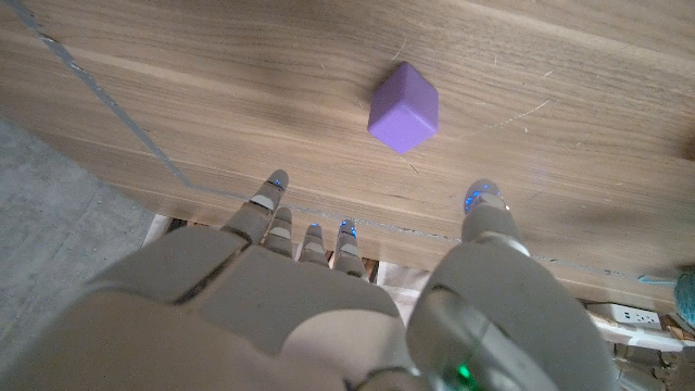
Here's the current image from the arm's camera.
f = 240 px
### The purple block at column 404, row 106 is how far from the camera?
Roughly 17.3 centimeters from the viewpoint.

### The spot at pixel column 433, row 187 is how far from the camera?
Roughly 33.1 centimeters from the viewpoint.

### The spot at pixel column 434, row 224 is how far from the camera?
Roughly 43.1 centimeters from the viewpoint.

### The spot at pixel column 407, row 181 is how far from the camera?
Roughly 33.0 centimeters from the viewpoint.

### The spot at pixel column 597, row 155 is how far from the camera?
Roughly 23.6 centimeters from the viewpoint.

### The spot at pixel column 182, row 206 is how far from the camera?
Roughly 57.5 centimeters from the viewpoint.

